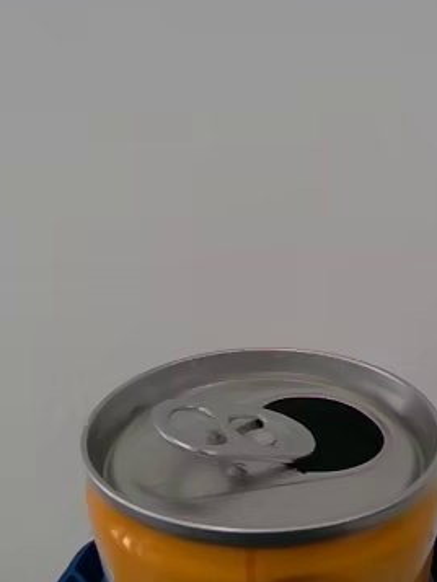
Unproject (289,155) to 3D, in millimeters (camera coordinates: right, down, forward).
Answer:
(22, -41, 198)

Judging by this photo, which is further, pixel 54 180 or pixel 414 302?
pixel 54 180

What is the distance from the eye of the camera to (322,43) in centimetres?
19.1

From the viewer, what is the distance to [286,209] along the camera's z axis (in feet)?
0.657

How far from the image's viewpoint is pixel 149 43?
20.4 centimetres

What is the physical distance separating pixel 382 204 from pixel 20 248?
0.122 m

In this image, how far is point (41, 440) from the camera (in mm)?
234

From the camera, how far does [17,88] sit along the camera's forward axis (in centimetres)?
21.6

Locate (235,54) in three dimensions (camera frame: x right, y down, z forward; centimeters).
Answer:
(0.6, -7.2, 19.7)

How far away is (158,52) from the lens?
203mm

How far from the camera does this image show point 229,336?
0.699ft

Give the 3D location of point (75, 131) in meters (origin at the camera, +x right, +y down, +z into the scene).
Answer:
(-0.046, -0.051, 0.214)

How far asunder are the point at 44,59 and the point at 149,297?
0.083 m

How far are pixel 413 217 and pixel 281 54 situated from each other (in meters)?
0.063

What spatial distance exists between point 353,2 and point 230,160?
5.8cm

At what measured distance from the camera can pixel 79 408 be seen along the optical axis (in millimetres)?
229

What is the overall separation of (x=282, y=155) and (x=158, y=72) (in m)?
0.047

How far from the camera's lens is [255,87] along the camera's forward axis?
19.7 centimetres

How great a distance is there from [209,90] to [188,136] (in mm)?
15
